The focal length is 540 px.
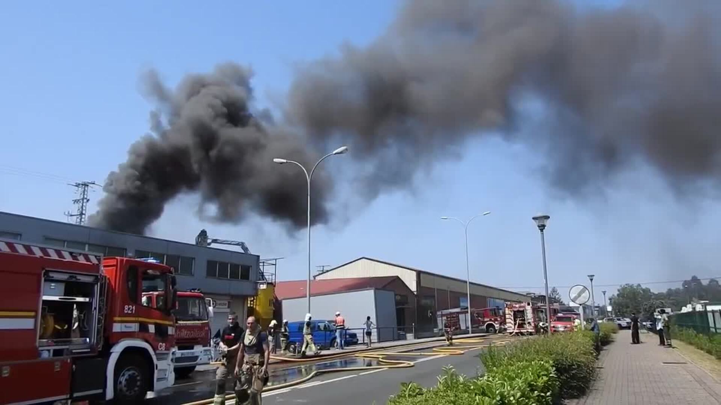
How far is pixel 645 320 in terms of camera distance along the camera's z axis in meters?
55.8

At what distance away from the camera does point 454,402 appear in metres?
4.81

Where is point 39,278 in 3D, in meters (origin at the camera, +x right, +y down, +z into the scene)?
(-4.74, 1.13, 7.99)

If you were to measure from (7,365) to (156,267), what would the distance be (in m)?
3.26

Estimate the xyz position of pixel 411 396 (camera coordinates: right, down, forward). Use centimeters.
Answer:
(49, 187, 523)

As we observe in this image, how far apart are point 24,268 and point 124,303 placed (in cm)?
202

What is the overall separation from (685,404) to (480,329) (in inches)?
1443

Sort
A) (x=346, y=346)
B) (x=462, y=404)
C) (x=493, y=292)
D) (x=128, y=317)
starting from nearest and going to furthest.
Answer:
(x=462, y=404) → (x=128, y=317) → (x=346, y=346) → (x=493, y=292)

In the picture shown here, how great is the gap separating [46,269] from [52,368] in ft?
4.78

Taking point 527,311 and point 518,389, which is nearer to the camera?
point 518,389

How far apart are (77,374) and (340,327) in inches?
612

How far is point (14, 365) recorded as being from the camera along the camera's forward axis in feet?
24.3

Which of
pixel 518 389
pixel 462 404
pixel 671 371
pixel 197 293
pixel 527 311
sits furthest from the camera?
pixel 527 311

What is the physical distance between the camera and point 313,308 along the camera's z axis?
3591 cm

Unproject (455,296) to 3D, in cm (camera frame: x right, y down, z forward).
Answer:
(1075, 1062, 6119)

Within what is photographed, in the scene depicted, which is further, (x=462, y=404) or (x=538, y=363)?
(x=538, y=363)

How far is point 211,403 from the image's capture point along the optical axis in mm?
9492

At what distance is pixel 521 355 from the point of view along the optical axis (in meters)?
8.54

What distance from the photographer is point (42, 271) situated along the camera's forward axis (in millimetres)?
8055

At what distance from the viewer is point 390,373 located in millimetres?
13844

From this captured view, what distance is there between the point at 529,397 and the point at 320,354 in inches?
620

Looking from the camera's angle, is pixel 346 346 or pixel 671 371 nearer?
pixel 671 371

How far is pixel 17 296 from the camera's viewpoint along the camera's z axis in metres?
7.62
